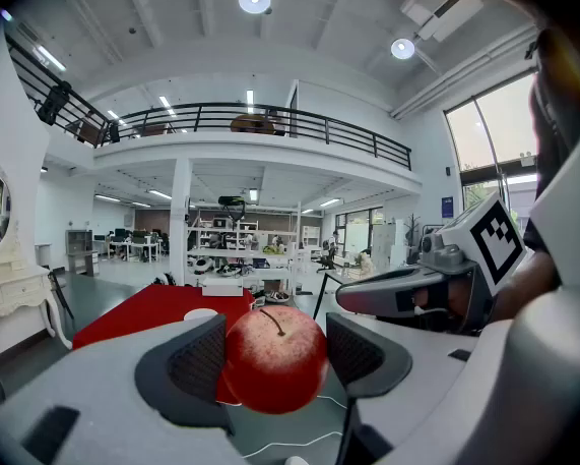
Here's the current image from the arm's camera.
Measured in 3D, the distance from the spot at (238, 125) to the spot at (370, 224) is five hundred forty-two centimetres.
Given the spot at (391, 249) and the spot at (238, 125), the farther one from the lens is the spot at (391, 249).
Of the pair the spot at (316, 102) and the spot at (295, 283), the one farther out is the spot at (316, 102).
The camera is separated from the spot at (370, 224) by five hundred sixty-seven centimetres.
